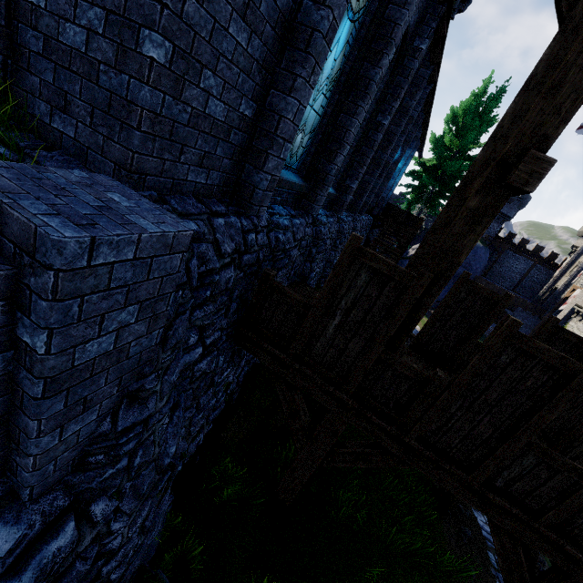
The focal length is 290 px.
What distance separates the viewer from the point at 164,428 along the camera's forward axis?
128 inches

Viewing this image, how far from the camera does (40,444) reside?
2000 millimetres

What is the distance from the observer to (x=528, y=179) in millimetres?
2908

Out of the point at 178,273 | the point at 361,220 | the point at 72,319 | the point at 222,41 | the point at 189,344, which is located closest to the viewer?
the point at 72,319

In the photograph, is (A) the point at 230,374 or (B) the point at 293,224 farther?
(B) the point at 293,224

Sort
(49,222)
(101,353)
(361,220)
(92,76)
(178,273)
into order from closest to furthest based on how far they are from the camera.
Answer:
(49,222), (101,353), (178,273), (92,76), (361,220)

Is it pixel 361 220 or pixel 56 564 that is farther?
pixel 361 220

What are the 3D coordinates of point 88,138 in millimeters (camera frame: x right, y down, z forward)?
(-1969, -1491, 2832)

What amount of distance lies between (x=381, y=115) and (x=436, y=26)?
94.0 inches

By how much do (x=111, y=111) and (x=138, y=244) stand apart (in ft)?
5.72

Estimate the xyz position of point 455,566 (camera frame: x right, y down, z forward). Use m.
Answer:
(3.59, 5.99, 6.36)

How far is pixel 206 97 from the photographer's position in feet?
10.0

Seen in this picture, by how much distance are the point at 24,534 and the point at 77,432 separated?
0.75 meters

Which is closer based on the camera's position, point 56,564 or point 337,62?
point 56,564

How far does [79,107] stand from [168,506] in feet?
17.7

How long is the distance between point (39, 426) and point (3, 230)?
1283 mm

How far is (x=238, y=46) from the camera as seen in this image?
3070 millimetres

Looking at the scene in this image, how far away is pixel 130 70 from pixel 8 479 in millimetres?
3416

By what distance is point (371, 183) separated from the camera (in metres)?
11.9

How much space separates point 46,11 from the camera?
2668 mm

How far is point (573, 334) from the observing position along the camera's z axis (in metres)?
5.91

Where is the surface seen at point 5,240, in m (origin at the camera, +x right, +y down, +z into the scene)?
(-1.48, -0.27, 1.51)

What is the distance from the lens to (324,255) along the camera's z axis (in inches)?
393
